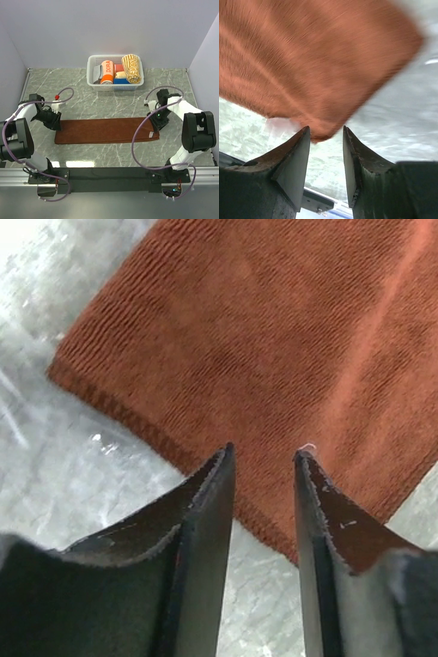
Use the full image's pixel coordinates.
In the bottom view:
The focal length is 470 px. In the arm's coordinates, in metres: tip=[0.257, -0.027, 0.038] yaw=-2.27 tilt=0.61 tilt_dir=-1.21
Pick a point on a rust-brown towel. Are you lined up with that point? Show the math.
Rust-brown towel: at (381, 293)
Going straight down, the gripper lands at: (242, 424)
Gap right in the picture ≈ 0.054 m
Gap up in the picture ≈ 0.046 m
Picture right, in the arm's axes = (cos(yaw), sin(yaw)) = (cos(-2.27), sin(-2.27)) = (-0.644, -0.765)
Picture up, in the arm's axes = (-sin(yaw), cos(yaw)) = (0.765, -0.644)
Move = gap right · picture right + gap up · picture up = 0.054 · (-0.644, -0.765) + 0.046 · (0.765, -0.644) = (0.000, -0.071) m
Target = tip + move = (0.257, -0.027) + (0.000, -0.071) = (0.257, -0.098) m
Distance to move = √(0.000² + (-0.071)²) = 0.071 m
Lined up (within 0.02 m)? 0.071 ≥ 0.02, so no
